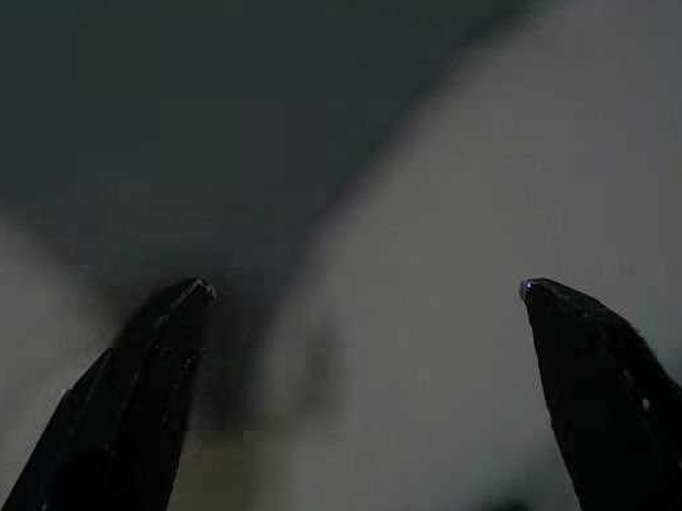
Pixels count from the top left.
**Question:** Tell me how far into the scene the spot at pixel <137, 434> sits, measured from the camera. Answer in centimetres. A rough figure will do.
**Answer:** 7

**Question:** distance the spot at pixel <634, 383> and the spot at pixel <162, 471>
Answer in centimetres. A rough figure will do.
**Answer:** 7

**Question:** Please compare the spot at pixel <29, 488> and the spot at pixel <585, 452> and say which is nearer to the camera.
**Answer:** spot at pixel <29, 488>

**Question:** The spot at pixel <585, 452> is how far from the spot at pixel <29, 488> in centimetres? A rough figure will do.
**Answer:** 8

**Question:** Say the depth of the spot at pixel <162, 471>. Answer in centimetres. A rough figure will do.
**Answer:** 8

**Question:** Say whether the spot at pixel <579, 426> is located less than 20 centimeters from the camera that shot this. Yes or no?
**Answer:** yes

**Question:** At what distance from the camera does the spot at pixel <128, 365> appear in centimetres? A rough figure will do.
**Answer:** 8

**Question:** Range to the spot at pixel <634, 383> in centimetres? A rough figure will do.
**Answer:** 8

